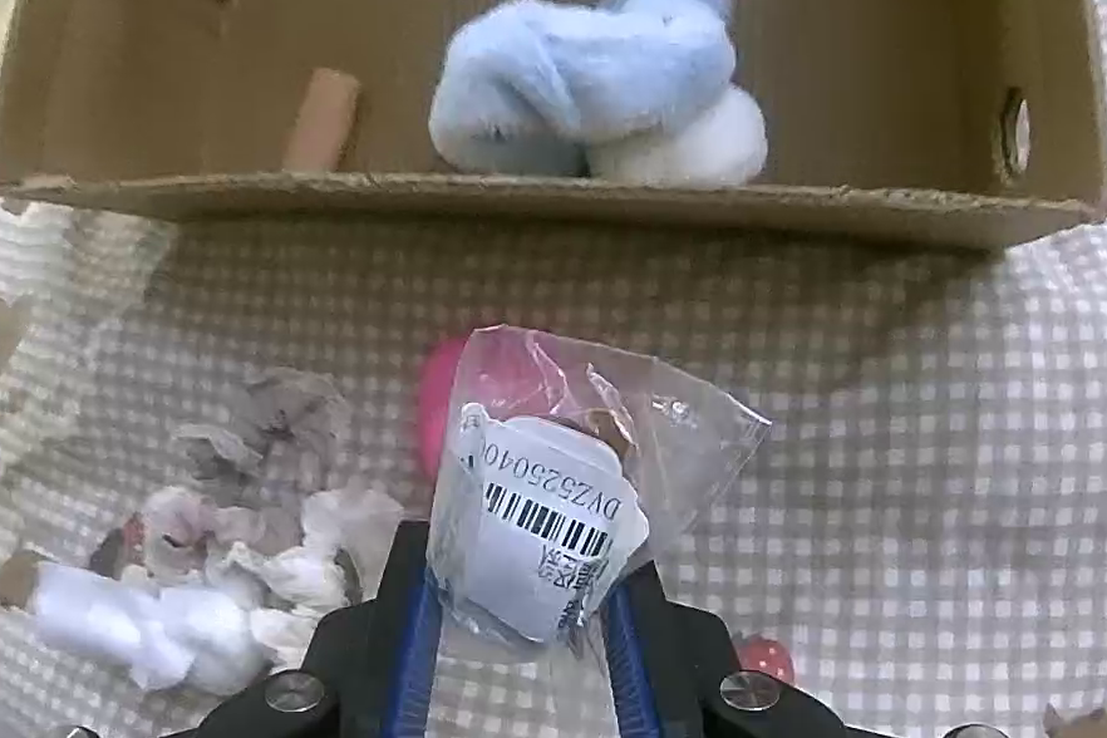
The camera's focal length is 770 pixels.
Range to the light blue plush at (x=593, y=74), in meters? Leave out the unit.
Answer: 0.163
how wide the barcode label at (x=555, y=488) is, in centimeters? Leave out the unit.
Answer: 2.8
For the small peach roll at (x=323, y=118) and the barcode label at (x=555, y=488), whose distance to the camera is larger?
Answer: small peach roll
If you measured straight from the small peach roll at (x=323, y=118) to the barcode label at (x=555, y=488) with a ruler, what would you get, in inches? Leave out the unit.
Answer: 7.9
